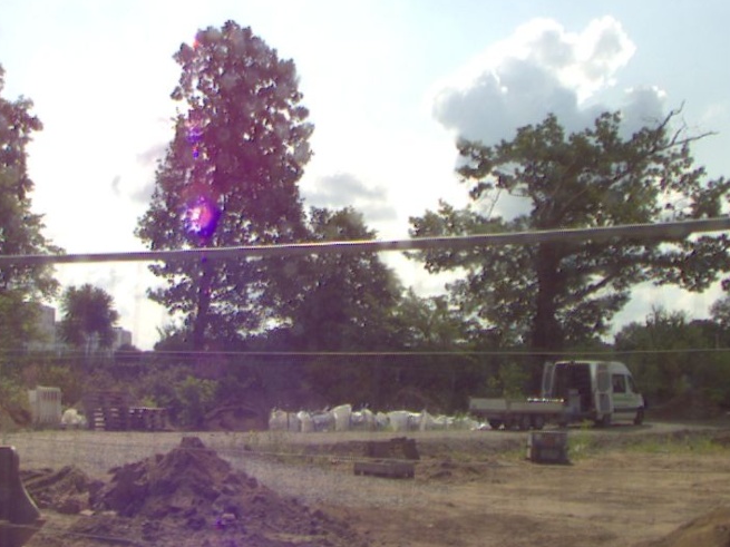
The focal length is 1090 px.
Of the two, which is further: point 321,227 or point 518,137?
point 518,137

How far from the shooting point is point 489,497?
21011 mm

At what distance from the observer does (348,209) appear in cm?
6011

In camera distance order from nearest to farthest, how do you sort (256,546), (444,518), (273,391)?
(256,546)
(444,518)
(273,391)

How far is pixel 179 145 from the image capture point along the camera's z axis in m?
62.8

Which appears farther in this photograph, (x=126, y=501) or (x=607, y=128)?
(x=607, y=128)

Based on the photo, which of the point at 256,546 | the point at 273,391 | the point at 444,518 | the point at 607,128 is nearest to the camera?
the point at 256,546

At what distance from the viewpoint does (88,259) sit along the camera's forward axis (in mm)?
3599

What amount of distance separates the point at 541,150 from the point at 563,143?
4.12 meters

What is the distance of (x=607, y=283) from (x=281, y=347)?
1773 cm

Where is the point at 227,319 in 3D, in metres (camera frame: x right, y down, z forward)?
(-8.32, 2.66, 65.79)

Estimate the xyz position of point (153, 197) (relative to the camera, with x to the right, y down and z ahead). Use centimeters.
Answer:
(-1275, -442, 6512)

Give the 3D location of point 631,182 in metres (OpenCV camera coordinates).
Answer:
(15.13, -4.91, 67.07)

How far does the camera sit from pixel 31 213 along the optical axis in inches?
2485

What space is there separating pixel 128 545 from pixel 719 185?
59.1 m

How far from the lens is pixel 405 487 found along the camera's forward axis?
21.3m

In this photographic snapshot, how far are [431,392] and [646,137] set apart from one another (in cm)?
2428

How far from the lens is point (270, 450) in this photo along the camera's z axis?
2789 cm

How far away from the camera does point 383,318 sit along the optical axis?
2144 inches

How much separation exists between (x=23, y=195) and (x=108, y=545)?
62.1m

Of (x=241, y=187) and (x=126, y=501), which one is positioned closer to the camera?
(x=126, y=501)

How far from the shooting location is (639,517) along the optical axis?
63.2 ft

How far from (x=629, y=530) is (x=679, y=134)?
157ft
